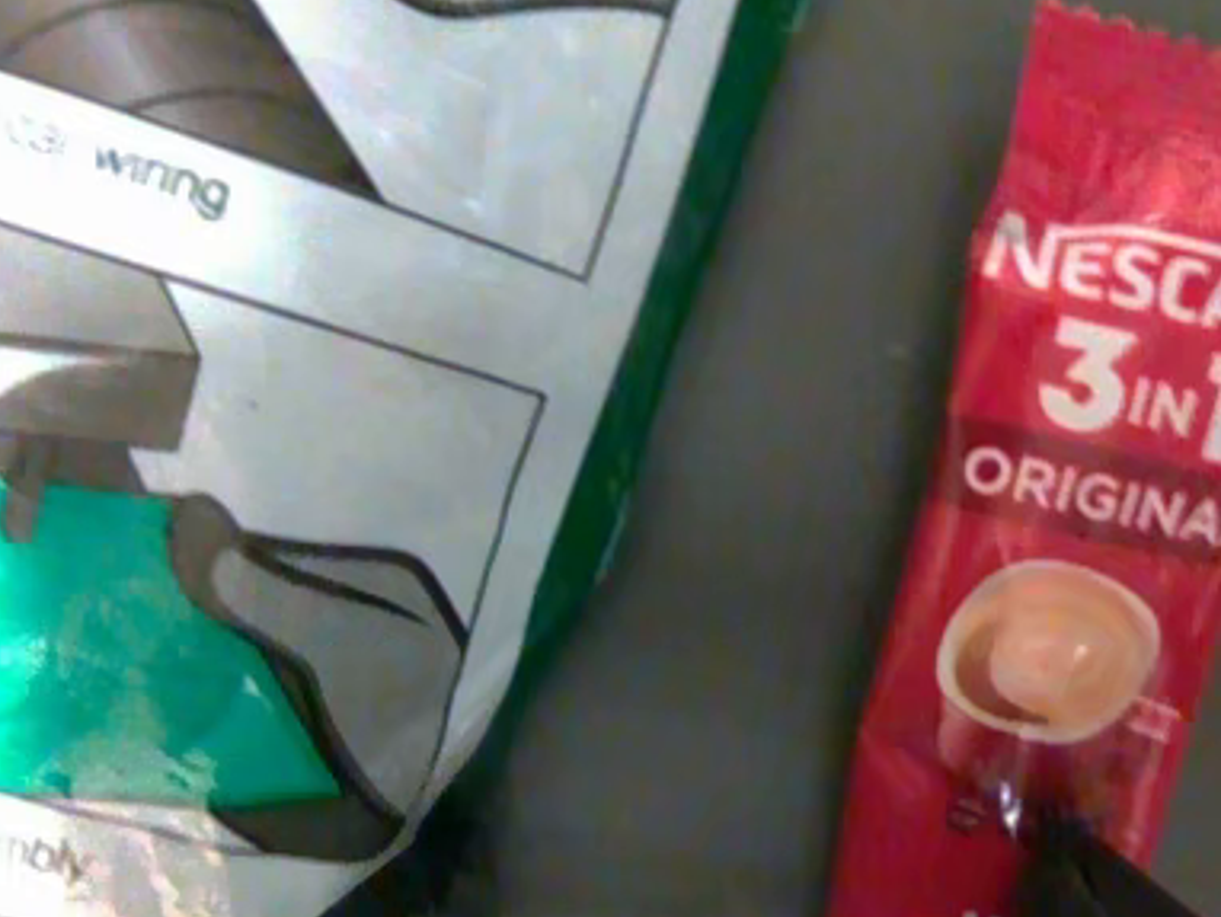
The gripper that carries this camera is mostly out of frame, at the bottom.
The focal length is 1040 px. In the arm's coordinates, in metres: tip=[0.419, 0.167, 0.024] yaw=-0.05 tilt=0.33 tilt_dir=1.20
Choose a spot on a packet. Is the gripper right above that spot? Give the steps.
Packet: at (1206, 167)
Going straight down, the gripper lands at: (738, 873)
Gap right in the image: about 0.032 m
Gap up in the image: about 0.061 m
Image right, in the arm's axes = (cos(yaw), sin(yaw)) = (cos(-0.05), sin(-0.05)) = (0.999, -0.050)
Image up, in the arm's axes = (-sin(yaw), cos(yaw)) = (0.050, 0.999)
Move = gap right * image right + gap up * image up = 0.032 * (0.999, -0.050) + 0.061 * (0.050, 0.999) = (0.035, 0.059) m
Target = tip + move = (0.419, 0.167) + (0.035, 0.059) = (0.454, 0.226) m
Distance to move = sqrt(0.035^2 + 0.059^2) = 0.069 m
Lined up (within 0.02 m)? 0.069 >= 0.02, so no
